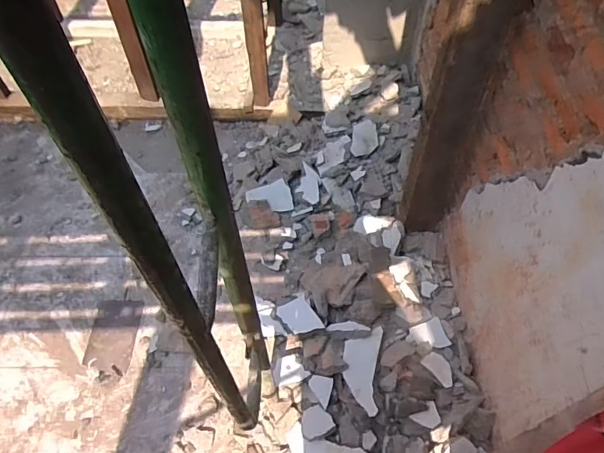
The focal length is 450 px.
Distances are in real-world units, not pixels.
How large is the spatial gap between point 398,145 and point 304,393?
38.70 inches

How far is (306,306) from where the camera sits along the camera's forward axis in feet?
4.51

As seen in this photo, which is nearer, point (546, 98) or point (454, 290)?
point (546, 98)

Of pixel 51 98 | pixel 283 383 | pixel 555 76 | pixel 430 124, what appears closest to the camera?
pixel 51 98

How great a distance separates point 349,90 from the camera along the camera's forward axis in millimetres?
1892

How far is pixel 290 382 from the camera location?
1291mm

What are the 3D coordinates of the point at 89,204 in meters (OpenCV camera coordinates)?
(-0.803, -0.084, 1.715)

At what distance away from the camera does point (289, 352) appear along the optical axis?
1.38 meters

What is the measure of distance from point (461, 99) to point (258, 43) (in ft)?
2.81

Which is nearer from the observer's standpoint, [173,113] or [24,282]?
[173,113]

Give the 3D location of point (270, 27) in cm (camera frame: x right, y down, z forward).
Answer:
(-15.1, -95.2, 216.8)

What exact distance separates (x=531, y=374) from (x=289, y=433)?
24.91 inches

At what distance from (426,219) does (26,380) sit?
1.30 metres

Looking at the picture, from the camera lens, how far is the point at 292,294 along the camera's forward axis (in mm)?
1493

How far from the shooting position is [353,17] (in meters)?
1.86

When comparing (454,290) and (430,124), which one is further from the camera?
(454,290)

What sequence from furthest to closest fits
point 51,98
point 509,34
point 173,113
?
point 509,34, point 173,113, point 51,98

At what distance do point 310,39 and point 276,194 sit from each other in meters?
0.94

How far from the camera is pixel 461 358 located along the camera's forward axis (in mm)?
1261

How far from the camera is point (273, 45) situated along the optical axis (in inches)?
84.68

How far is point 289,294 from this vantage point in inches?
58.94

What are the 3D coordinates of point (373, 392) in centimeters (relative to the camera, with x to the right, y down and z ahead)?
(18.7, 43.7, 119.0)

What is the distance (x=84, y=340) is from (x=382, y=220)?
1.05 m
